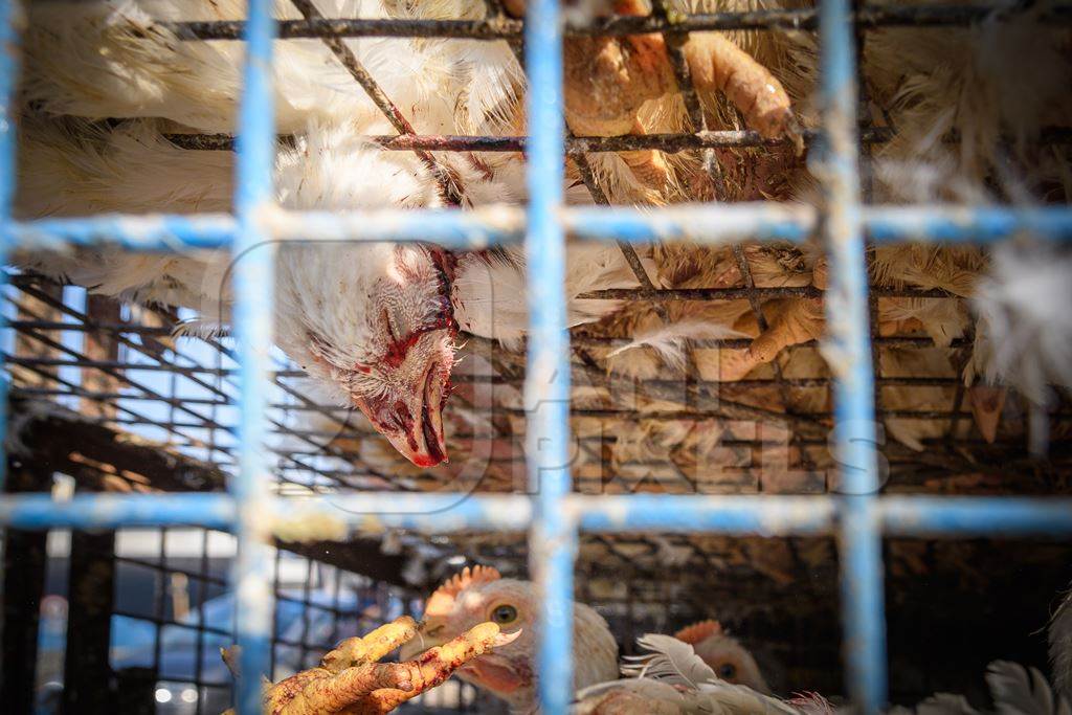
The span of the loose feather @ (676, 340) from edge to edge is 17 millimetres.
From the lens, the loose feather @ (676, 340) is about 406 millimetres away.
